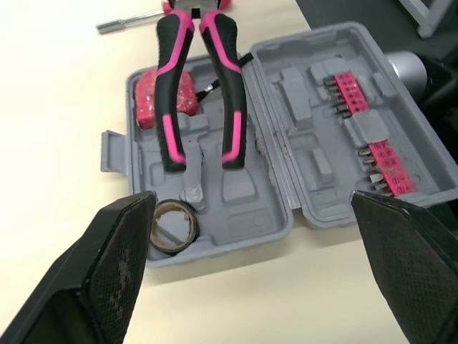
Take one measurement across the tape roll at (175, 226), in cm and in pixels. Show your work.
True size: about 4.0 cm
Edge pixels: (172, 254), (179, 201)
Size in the image = sqrt((179 - 172)^2 + (254 - 201)^2) = 53 px
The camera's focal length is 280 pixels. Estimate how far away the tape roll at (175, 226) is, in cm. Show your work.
Distance from the camera = focal length * true size / size in the image = 280 * 4.0 / 53 = 21.1 cm
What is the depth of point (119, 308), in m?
0.068
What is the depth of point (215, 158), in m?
0.247
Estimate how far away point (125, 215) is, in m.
0.074
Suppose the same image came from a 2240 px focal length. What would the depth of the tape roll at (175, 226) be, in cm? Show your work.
Distance from the camera = focal length * true size / size in the image = 2240 * 4.0 / 53 = 169.1 cm
